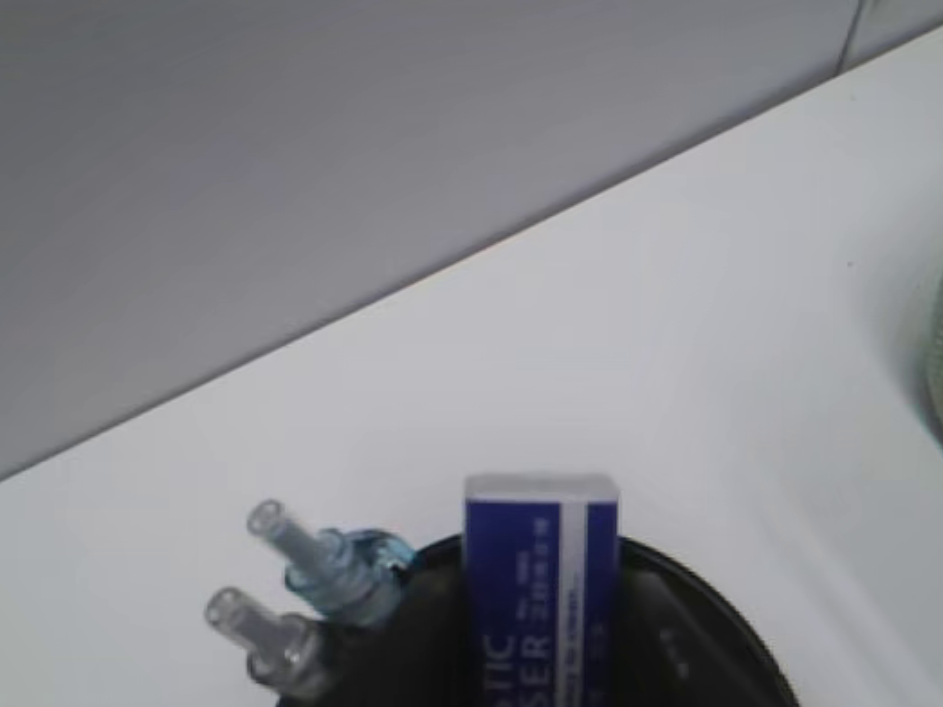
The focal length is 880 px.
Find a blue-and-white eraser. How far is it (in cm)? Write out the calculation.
Pixel: (541, 536)
Endpoints: (477, 667), (609, 670)
Span in pixels = sqrt((609 - 477)^2 + (670 - 667)^2) = 132 px
Real span: about 1.6 cm
Depth = focal length * real span / span in pixels = 880 * 1.6 / 132 = 10.7 cm
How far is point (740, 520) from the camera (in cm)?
25.1
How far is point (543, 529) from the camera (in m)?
0.105
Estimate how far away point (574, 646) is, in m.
0.107
